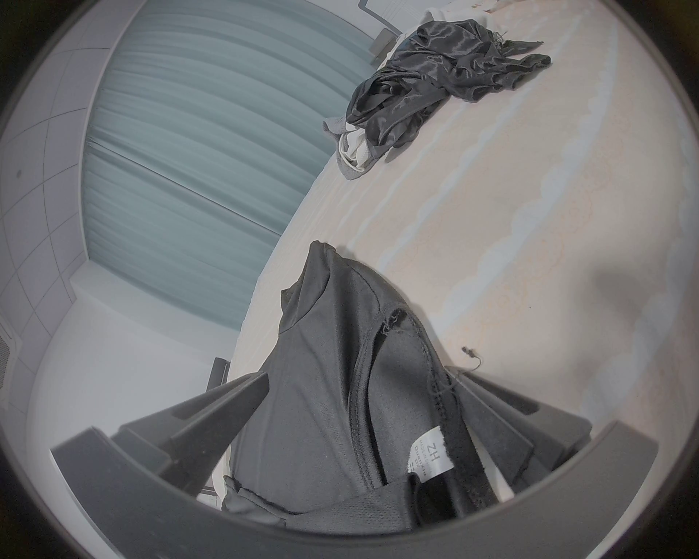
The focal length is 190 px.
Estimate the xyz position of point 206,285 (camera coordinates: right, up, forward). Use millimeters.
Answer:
(-1578, -67, 1785)

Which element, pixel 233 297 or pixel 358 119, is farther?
pixel 233 297

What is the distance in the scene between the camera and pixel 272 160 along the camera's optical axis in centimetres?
119.0

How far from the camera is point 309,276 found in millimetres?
269

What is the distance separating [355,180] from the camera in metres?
0.351

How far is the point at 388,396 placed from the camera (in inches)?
4.06

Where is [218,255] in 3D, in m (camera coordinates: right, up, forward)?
(-1.268, 0.230, 1.598)

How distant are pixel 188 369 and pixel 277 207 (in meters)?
2.130

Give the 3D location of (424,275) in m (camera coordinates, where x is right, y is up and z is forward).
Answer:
(0.052, 0.003, 0.124)

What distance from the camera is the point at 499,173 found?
0.096 m

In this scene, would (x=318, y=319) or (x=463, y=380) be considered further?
(x=318, y=319)

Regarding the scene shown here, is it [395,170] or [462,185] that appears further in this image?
[395,170]

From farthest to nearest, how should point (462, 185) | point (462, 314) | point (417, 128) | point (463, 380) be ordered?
point (417, 128) > point (462, 185) > point (462, 314) > point (463, 380)

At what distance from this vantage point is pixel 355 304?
0.162m

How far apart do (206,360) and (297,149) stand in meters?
2.481

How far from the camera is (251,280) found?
1.868 m

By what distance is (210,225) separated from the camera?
1.387 meters

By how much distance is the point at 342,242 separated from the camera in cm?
26.7

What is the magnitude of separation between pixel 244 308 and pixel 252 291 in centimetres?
35.9

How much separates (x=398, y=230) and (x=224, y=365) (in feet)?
8.536

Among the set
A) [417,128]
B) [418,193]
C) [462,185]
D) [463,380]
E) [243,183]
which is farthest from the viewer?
[243,183]

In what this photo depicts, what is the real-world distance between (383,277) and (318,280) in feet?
0.370

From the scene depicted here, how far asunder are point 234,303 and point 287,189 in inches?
59.51
